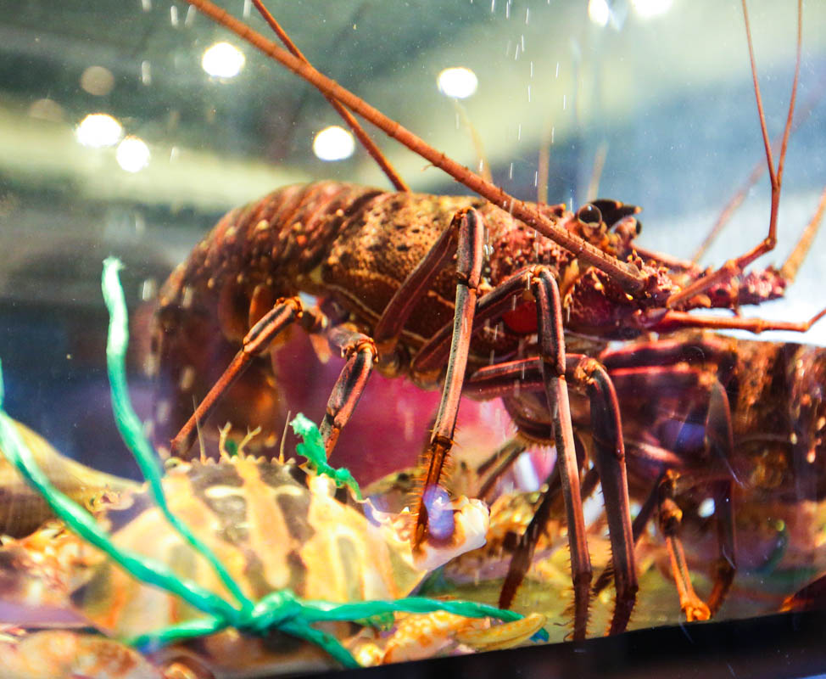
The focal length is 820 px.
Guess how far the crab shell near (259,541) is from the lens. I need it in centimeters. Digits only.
29.8
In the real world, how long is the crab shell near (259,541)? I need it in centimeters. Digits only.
14.7
